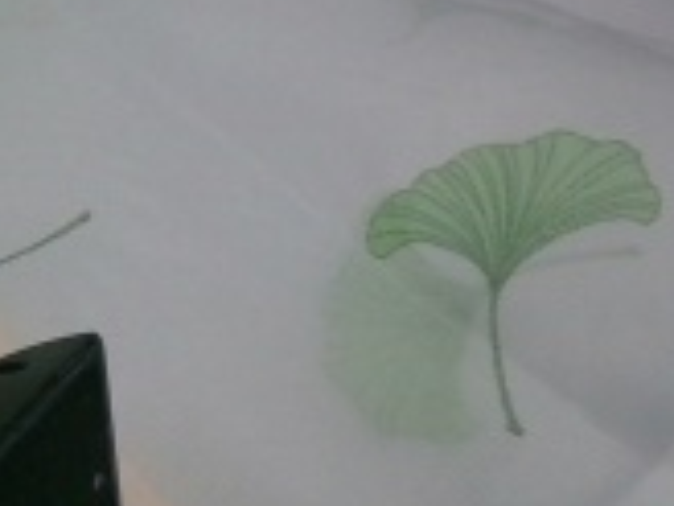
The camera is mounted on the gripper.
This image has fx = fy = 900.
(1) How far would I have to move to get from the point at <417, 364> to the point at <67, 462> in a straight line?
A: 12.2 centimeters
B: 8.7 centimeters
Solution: B: 8.7 centimeters
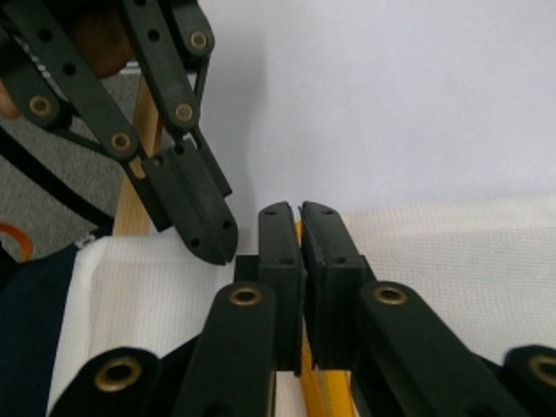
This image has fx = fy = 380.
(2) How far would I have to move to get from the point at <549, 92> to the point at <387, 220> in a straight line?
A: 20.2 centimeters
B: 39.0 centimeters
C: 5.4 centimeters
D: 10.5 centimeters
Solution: D: 10.5 centimeters
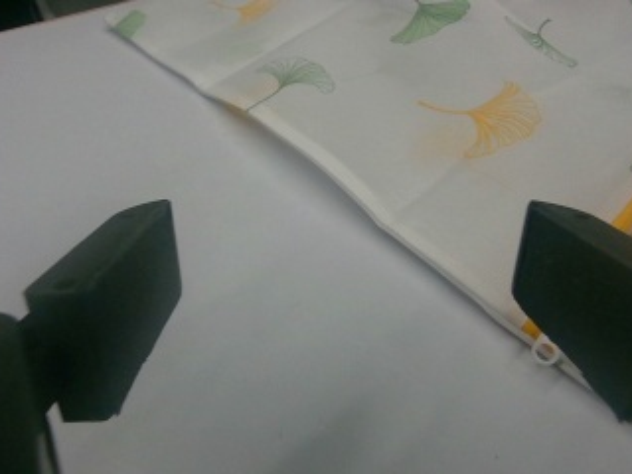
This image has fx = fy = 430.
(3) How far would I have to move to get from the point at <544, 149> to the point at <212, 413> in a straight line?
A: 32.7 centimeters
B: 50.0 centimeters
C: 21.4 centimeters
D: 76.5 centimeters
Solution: C: 21.4 centimeters
